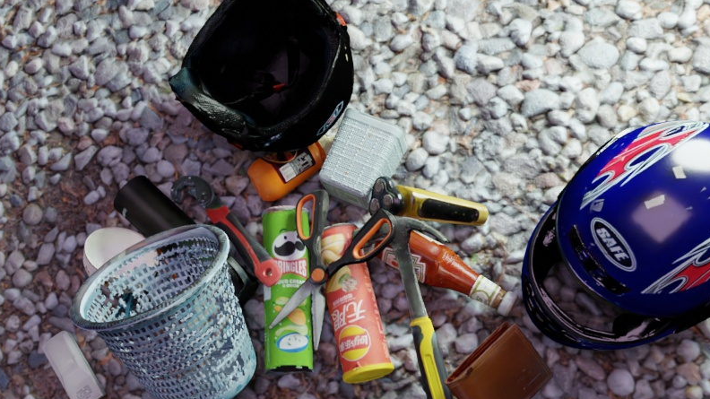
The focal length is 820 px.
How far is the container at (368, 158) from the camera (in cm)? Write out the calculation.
Opposite edges: (380, 118), (346, 202)
Actual size across the view ~ 12.9 cm
Size in the image = sqrt((380 - 346)**2 + (202 - 118)**2) = 91 px
Depth = focal length * actual size / size in the image = 820 * 12.9 / 91 = 116.2 cm
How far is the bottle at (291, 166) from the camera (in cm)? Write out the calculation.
Opposite edges: (247, 172), (331, 143)
Actual size across the view ~ 13.3 cm
Size in the image = sqrt((331 - 247)**2 + (172 - 143)**2) = 89 px
Depth = focal length * actual size / size in the image = 820 * 13.3 / 89 = 122.5 cm
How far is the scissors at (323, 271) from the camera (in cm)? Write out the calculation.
Opposite edges: (320, 189), (276, 326)
Actual size across the view ~ 19.4 cm
Size in the image = sqrt((320 - 276)**2 + (326 - 189)**2) = 144 px
Depth = focal length * actual size / size in the image = 820 * 19.4 / 144 = 110.5 cm
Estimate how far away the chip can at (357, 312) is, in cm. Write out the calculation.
Opposite edges: (329, 226), (369, 381)
Actual size across the view ~ 22.4 cm
Size in the image = sqrt((369 - 329)**2 + (381 - 226)**2) = 160 px
Depth = focal length * actual size / size in the image = 820 * 22.4 / 160 = 114.8 cm
